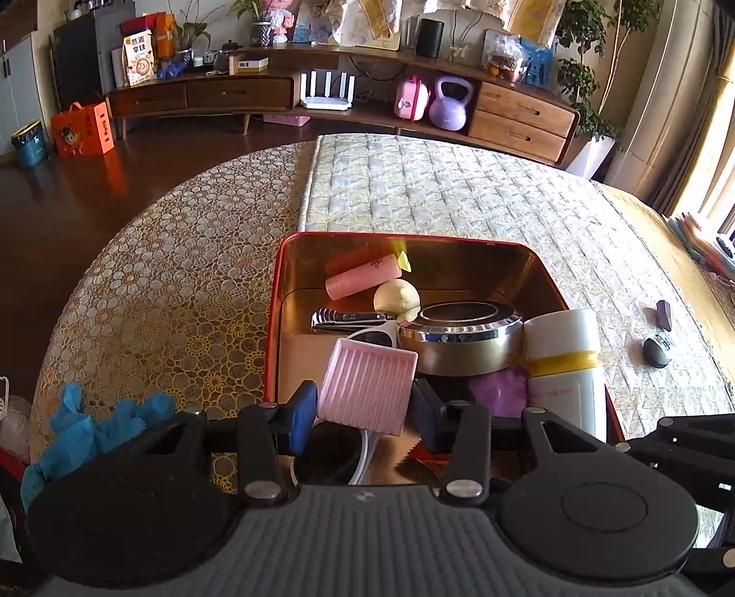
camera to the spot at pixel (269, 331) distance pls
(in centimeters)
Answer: 15.9
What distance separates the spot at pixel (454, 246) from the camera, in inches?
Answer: 9.1
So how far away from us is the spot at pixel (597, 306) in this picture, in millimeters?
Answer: 297
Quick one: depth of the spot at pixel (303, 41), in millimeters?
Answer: 1353
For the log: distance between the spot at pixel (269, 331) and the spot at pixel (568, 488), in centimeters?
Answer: 13.9
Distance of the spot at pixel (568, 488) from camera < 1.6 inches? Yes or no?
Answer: No.
